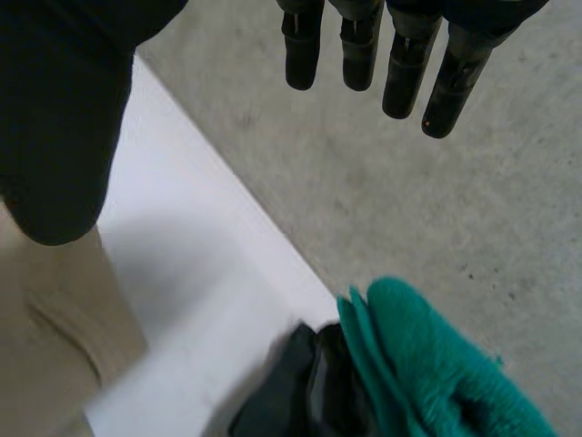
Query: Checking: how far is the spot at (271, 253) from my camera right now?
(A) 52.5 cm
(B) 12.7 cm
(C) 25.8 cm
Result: A
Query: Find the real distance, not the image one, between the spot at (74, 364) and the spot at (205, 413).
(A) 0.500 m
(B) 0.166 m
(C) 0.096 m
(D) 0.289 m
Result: C
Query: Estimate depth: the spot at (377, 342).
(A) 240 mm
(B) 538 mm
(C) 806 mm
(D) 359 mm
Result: A
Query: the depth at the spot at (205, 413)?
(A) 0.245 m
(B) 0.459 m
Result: A
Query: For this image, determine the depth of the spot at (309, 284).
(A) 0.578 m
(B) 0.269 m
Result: A
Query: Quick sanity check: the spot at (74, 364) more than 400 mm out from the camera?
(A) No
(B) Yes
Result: A
